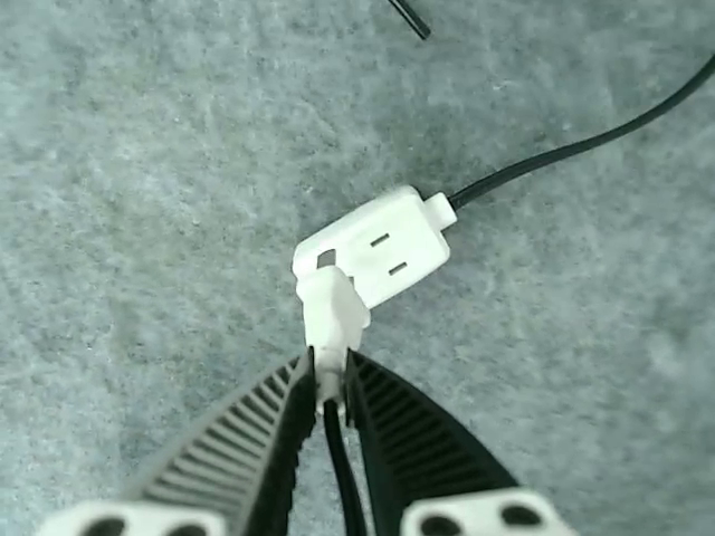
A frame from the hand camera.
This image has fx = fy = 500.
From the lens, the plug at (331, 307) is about 13.6 cm away.
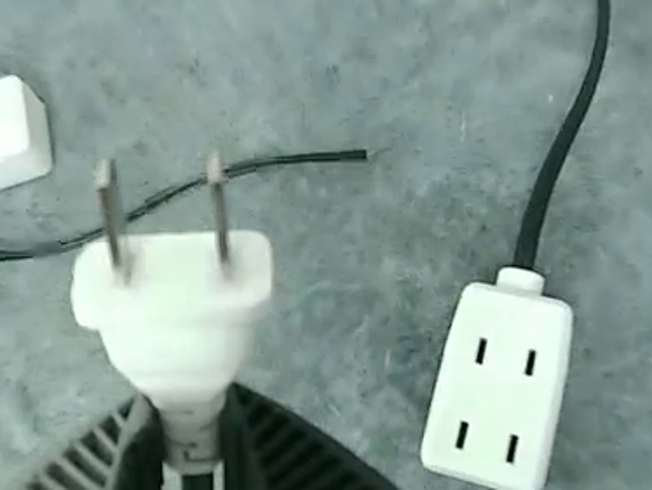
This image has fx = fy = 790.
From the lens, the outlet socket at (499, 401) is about 19.8 cm away.
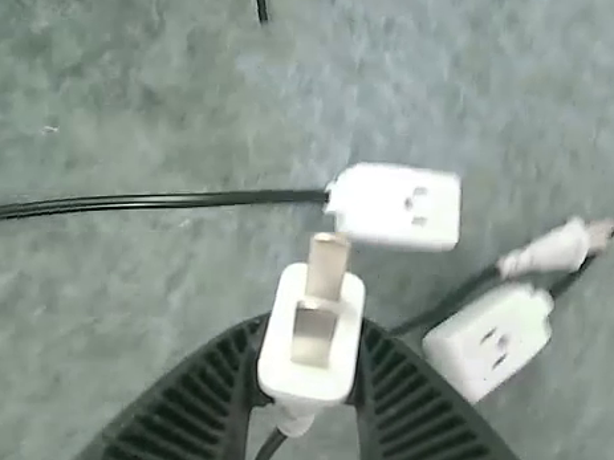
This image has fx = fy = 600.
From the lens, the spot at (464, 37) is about 27.6 cm away.
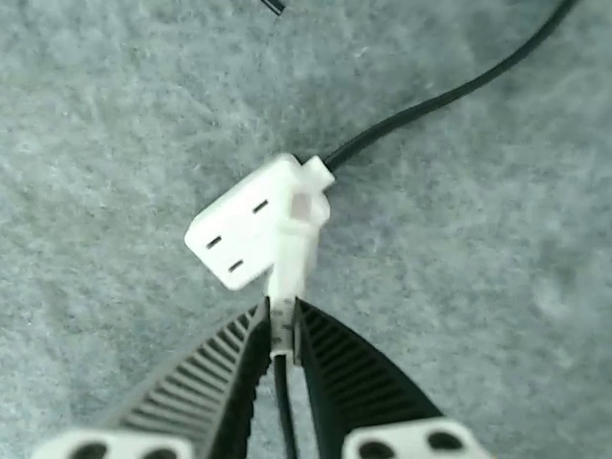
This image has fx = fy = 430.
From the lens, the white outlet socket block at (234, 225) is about 15.5 cm away.
